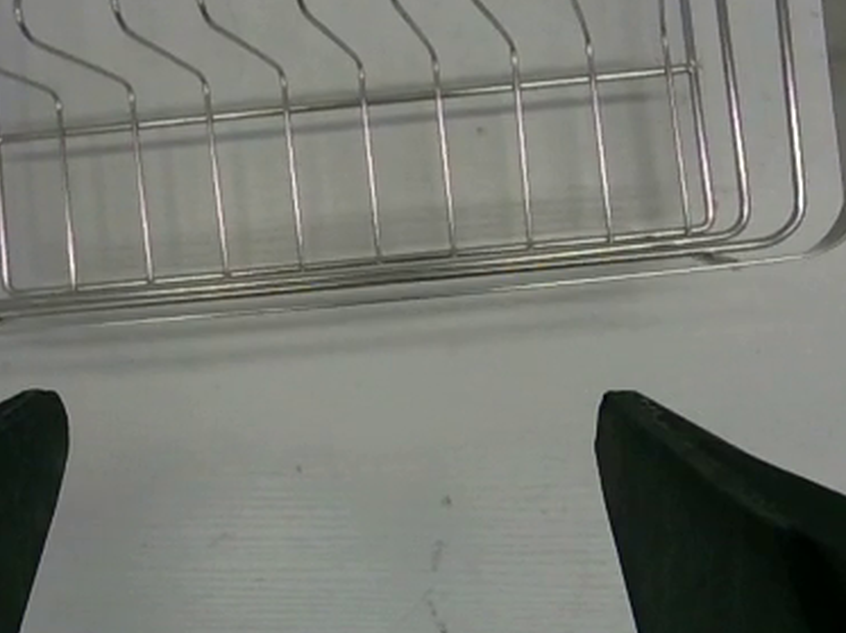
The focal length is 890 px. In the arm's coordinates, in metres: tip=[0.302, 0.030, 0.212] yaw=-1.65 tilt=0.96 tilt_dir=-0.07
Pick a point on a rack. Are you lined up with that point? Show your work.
Rack: at (232, 37)
Going straight down, the gripper lands at: (365, 392)
Offset right in the picture ≈ -0.054 m
Offset up in the picture ≈ 0.148 m
Picture right, in the arm's axes = (cos(yaw), sin(yaw)) = (cos(-1.65), sin(-1.65)) = (-0.079, -0.997)
Picture up, in the arm's axes = (-sin(yaw), cos(yaw)) = (0.997, -0.079)
Move = offset right × picture right + offset up × picture up = -0.054 × (-0.079, -0.997) + 0.148 × (0.997, -0.079) = (0.152, 0.042) m
Goal = tip + move = (0.302, 0.030) + (0.152, 0.042) = (0.454, 0.072) m
Length of the move = √(0.152² + 0.042²) = 0.158 m
Lined up (within 0.02 m)? 0.158 ≥ 0.02, so no
